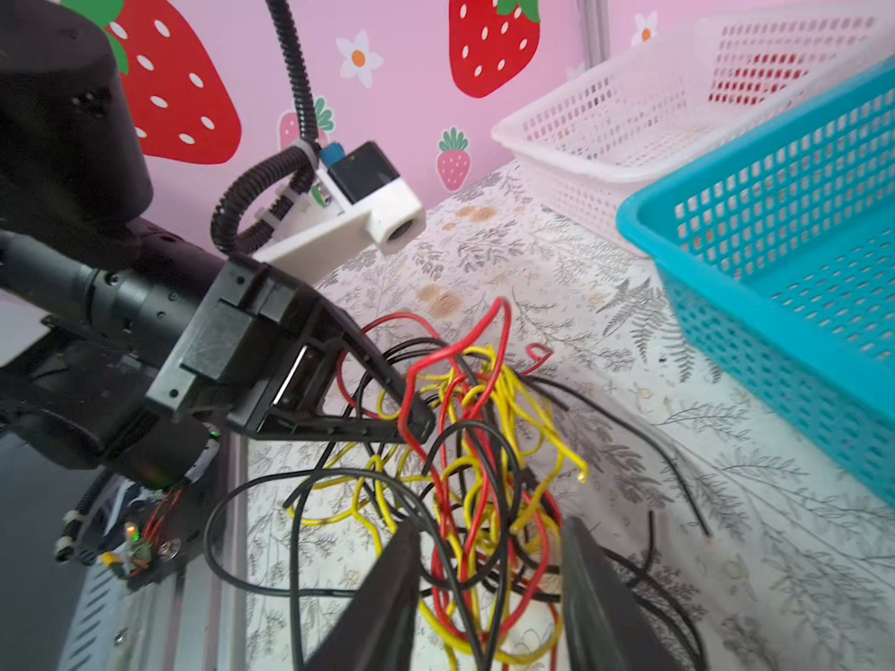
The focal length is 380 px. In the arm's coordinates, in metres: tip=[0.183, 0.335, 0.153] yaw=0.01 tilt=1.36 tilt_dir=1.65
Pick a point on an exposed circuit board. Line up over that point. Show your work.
Exposed circuit board: at (134, 548)
Spot straight below the gripper: (568, 670)
Offset right in the picture: about -0.311 m
Offset up in the picture: about 0.079 m
Picture right, in the arm's axes = (cos(yaw), sin(yaw)) = (cos(0.01), sin(0.01)) = (1.000, 0.010)
Picture up, in the arm's axes = (-sin(yaw), cos(yaw)) = (-0.010, 1.000)
Move = offset right * picture right + offset up * picture up = -0.311 * (1.000, 0.010) + 0.079 * (-0.010, 1.000) = (-0.312, 0.076) m
New position = tip + move = (0.183, 0.335) + (-0.312, 0.076) = (-0.129, 0.411) m
Distance to move = sqrt((-0.312)^2 + 0.076^2) = 0.321 m
Lined up before the move (within 0.02 m)? 0.321 >= 0.02, so no
